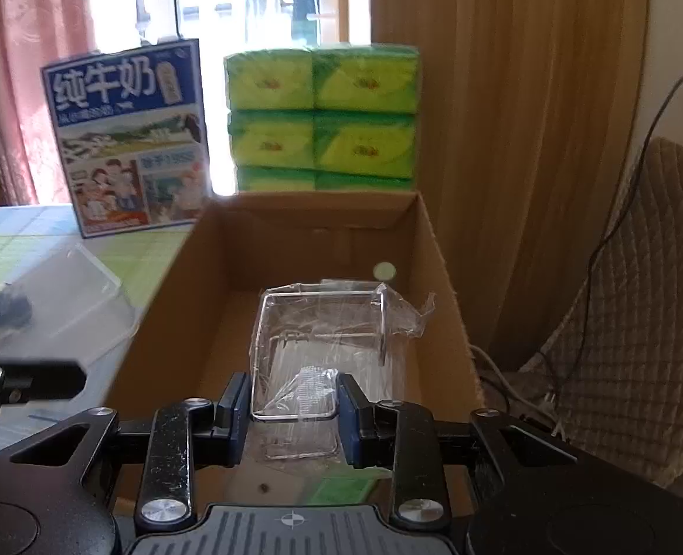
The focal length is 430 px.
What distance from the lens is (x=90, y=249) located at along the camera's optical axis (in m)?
0.577

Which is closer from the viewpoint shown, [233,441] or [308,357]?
[233,441]

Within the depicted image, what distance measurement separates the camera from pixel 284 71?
0.523 meters

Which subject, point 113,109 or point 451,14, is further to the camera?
point 451,14

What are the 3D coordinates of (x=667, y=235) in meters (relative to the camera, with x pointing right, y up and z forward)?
(0.500, 0.063, 0.530)

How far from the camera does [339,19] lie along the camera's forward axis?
0.847 meters

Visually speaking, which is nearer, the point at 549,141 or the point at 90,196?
the point at 90,196

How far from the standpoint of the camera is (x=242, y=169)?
60.6cm

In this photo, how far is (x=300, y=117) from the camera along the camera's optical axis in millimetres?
551

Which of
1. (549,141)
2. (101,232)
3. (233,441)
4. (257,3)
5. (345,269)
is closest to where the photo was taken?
(233,441)

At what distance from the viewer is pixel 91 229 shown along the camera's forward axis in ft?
1.950

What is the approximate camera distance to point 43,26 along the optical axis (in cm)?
112.6

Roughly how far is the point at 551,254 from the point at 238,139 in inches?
24.57

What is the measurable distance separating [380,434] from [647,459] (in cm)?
64.5

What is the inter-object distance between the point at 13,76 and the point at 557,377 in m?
1.949

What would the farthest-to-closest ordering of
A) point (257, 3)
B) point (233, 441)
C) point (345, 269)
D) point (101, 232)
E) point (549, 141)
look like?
point (257, 3), point (549, 141), point (101, 232), point (345, 269), point (233, 441)

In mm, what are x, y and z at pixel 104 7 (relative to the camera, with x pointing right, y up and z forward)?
(-806, 969, 1168)

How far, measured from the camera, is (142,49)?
471mm

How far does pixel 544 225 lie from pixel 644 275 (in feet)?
0.763

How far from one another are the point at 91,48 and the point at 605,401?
173.1cm

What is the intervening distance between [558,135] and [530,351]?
20.22 inches

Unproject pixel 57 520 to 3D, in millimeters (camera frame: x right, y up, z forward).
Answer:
(-39, -35, 45)

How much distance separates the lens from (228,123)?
572mm
